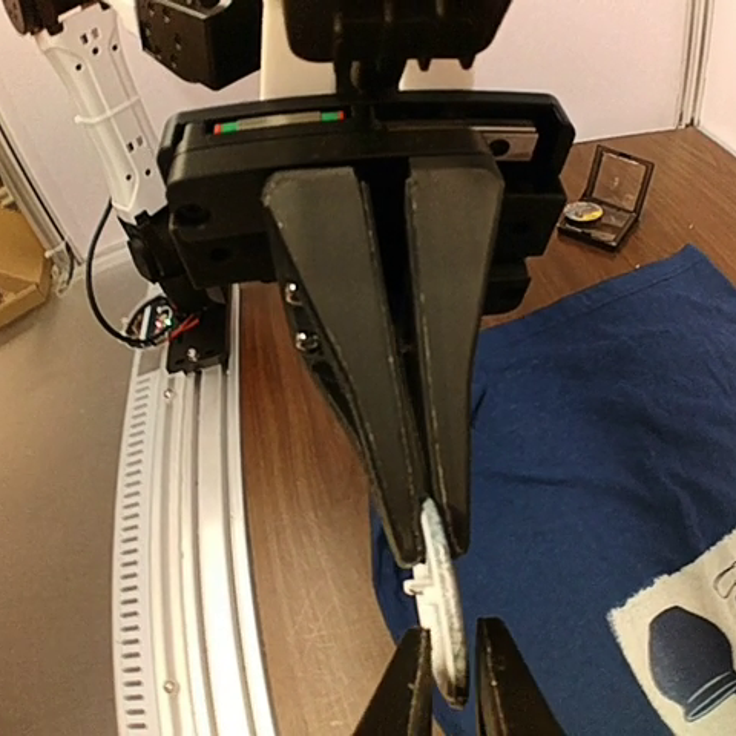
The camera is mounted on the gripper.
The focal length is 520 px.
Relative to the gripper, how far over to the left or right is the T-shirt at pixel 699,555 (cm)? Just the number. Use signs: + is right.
+17.3
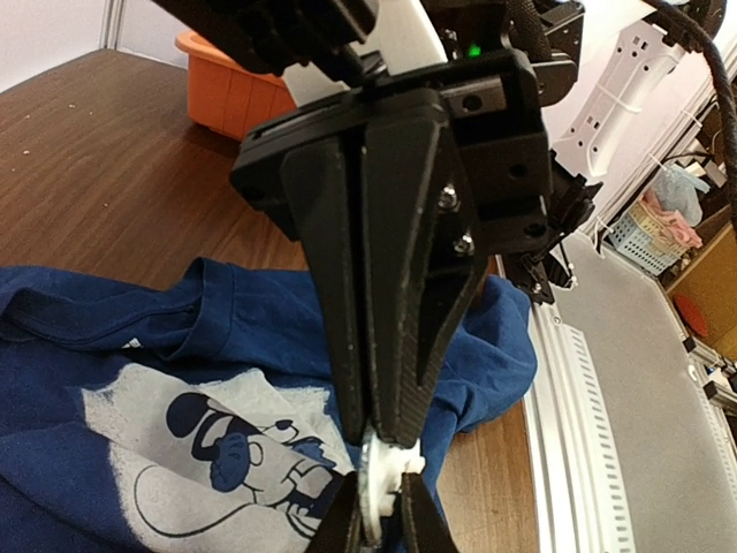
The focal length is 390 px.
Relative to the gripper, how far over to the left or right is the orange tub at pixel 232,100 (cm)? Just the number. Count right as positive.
-16.0
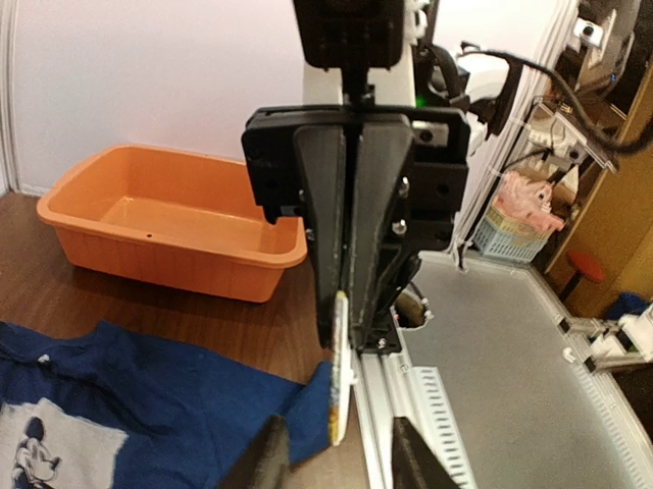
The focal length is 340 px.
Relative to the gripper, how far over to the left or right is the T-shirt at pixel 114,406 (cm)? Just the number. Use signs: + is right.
-22.5
